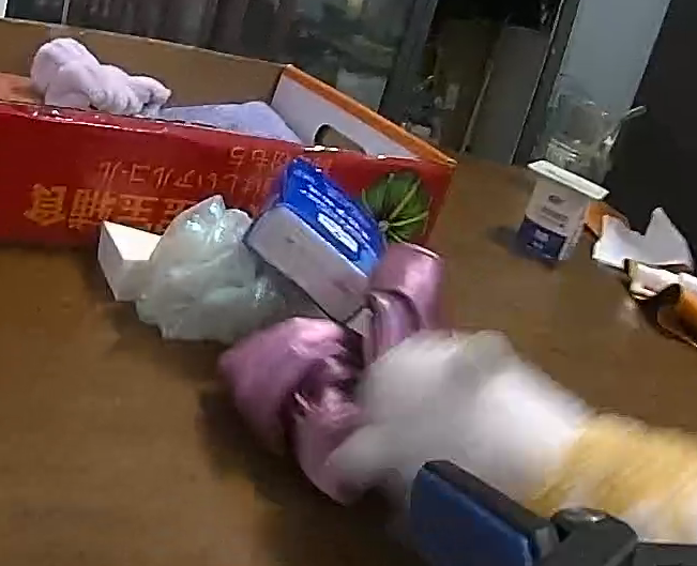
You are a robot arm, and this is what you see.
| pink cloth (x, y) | x=304, y=371 |
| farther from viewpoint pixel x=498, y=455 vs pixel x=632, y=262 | Pixel x=632, y=262 |
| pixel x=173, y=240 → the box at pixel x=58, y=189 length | 0.071 meters |
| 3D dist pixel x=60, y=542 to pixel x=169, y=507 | 0.039 meters |
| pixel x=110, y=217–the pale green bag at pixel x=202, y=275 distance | 0.081 meters |
